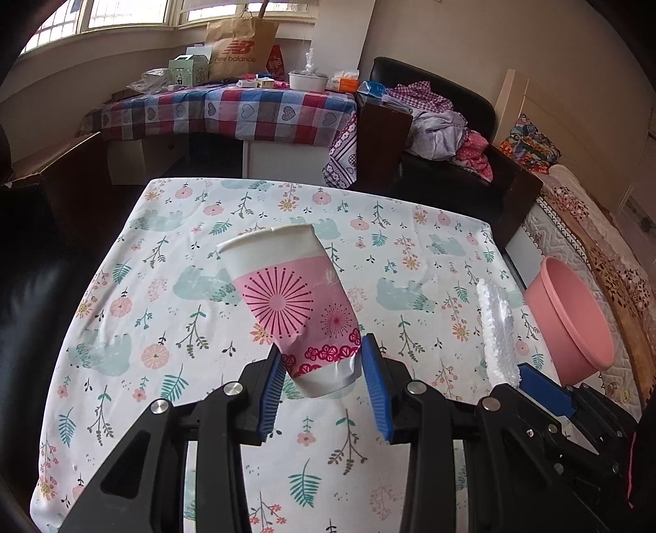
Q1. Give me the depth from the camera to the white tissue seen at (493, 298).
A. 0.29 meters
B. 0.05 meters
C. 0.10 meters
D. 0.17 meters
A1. D.

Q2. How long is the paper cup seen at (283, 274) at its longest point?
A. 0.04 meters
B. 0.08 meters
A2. B.

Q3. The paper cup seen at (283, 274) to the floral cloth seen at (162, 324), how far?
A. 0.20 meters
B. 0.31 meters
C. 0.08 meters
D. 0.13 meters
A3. D.

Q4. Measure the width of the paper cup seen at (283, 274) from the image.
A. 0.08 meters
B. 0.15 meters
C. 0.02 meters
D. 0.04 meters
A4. D.

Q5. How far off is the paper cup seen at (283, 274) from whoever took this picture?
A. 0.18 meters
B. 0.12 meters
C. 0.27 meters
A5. B.

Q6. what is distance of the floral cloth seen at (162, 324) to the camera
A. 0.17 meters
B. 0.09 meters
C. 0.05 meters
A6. A.

